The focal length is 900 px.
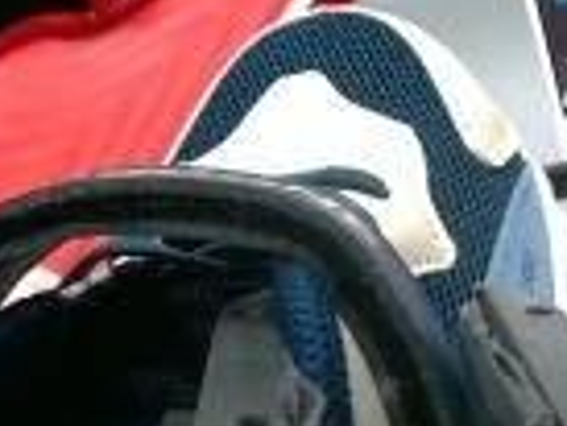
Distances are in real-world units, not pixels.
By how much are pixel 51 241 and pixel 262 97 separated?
2.98 inches

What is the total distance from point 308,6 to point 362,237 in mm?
228

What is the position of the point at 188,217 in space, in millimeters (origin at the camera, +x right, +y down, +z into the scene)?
(-11, 1, 103)

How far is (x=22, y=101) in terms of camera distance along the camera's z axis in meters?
0.440

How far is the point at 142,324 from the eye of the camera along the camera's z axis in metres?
0.128

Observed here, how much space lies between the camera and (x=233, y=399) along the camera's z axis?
0.264ft

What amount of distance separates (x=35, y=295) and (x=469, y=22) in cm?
161.6

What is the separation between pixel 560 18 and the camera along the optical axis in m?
1.588

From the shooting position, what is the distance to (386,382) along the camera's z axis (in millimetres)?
93

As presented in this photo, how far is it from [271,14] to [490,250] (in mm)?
215

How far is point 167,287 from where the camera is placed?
0.412 feet

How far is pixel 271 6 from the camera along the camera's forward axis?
1.116ft

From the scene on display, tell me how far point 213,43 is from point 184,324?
0.244 meters

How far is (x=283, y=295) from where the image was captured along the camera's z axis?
0.098 meters

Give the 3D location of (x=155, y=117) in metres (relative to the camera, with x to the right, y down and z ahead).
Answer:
(-0.048, -0.035, 0.347)

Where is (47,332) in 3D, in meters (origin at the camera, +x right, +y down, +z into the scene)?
(-0.031, 0.016, 0.120)

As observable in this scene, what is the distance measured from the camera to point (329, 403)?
0.088 meters
